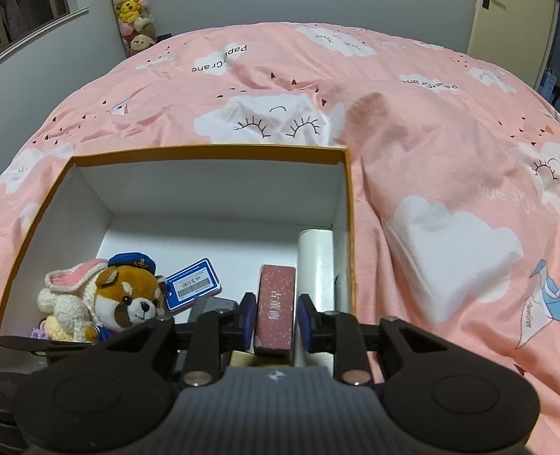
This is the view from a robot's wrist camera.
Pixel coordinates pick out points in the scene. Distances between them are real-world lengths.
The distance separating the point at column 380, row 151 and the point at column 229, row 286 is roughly 8.9 in.
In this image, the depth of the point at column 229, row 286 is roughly 10.5 in.
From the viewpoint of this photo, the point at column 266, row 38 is 24.4 in away.
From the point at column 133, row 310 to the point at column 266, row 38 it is 29.0 in.
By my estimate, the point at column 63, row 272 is 8.3 in from the camera.
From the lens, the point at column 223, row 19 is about 59.1 in away.
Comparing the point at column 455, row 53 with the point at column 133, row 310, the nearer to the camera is the point at column 133, row 310.
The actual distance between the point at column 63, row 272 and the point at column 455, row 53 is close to 54.3 in.
